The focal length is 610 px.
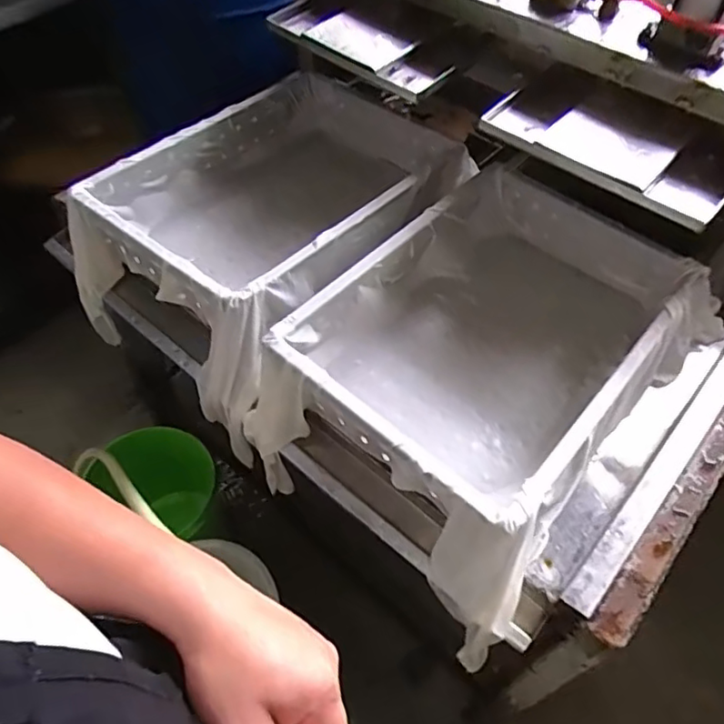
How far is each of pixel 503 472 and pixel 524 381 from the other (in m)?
0.149

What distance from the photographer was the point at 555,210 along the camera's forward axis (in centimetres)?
95.3

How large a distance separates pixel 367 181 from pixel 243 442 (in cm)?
58.9

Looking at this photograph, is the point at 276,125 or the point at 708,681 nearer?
the point at 276,125

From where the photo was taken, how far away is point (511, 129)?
84.0 cm

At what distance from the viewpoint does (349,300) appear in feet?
2.667

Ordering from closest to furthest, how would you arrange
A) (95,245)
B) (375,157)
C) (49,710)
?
(49,710) < (95,245) < (375,157)

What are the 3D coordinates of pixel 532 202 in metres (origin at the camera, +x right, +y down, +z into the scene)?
(0.269, -0.252, 0.955)

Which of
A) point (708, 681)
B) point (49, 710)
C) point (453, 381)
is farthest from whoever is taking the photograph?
point (708, 681)

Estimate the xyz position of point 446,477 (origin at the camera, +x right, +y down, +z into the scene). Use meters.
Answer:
(0.087, 0.119, 0.624)

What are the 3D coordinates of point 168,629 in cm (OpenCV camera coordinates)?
(-11.8, 16.4, 37.0)

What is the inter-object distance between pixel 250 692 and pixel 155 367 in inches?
47.39

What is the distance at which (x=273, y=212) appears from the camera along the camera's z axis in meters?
1.196

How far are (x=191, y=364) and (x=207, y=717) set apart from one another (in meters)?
0.584

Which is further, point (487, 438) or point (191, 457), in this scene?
point (191, 457)

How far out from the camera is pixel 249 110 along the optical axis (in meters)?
1.079

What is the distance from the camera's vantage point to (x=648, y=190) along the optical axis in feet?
2.402

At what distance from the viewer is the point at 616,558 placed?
2.209 ft

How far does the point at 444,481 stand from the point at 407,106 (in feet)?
2.494

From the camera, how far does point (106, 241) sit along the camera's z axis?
92.1cm

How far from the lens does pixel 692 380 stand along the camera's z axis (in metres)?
0.853

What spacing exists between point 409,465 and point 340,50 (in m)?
0.735

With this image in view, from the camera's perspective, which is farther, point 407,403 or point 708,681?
point 708,681
